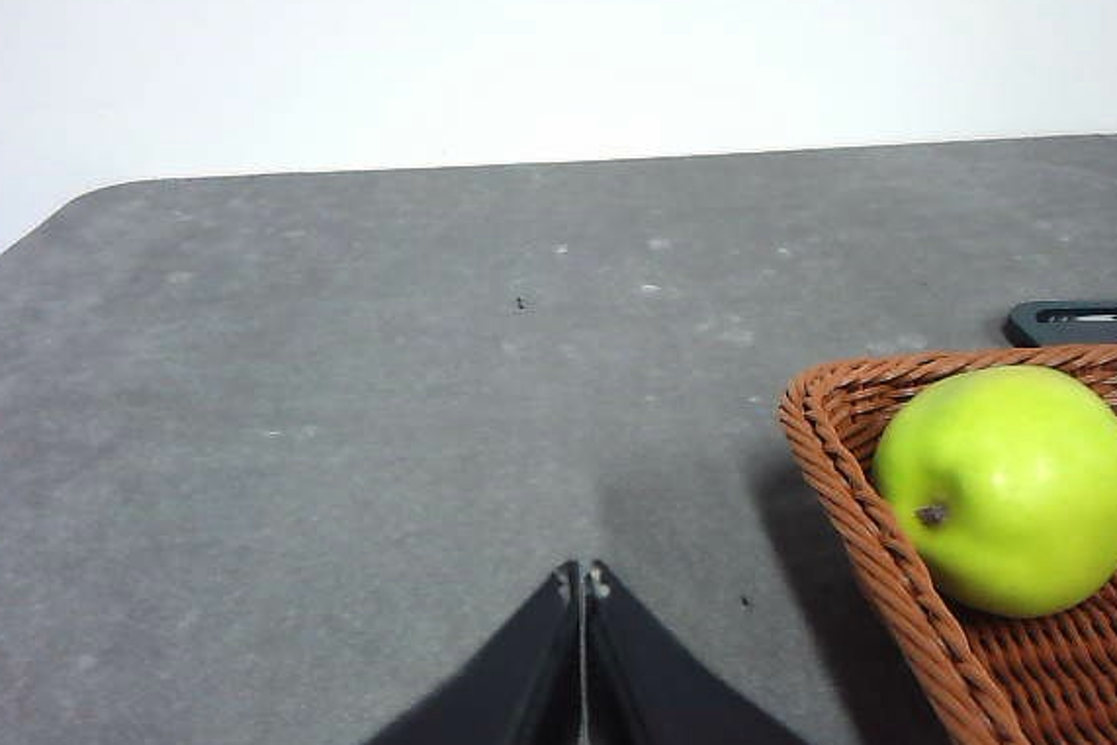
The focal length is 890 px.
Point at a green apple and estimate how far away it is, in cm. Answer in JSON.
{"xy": [1008, 470], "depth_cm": 24.1}
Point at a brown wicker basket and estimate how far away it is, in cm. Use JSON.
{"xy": [1086, 685], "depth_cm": 25.5}
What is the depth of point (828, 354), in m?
0.458
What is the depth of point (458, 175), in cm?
74.6
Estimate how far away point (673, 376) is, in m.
0.441
